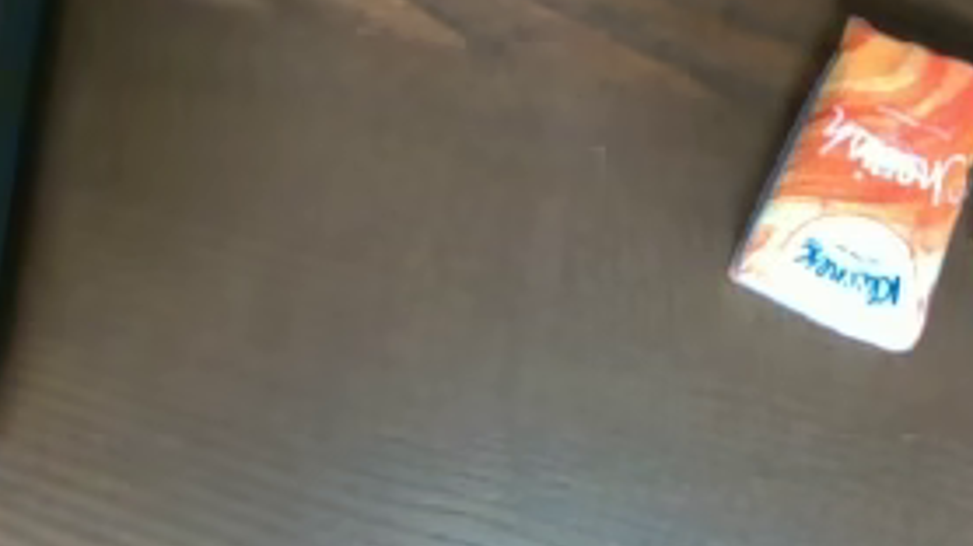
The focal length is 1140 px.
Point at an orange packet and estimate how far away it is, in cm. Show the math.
Pixel: (908, 110)
Endpoints: (818, 320), (925, 50)
Size in pixels = sqrt((925 - 818)^2 + (320 - 50)^2) = 290 px
Real size: about 7.2 cm
Depth = focal length * real size / size in pixels = 1140 * 7.2 / 290 = 28.3 cm
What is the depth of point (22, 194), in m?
0.342
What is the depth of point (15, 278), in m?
0.343
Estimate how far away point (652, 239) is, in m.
0.325
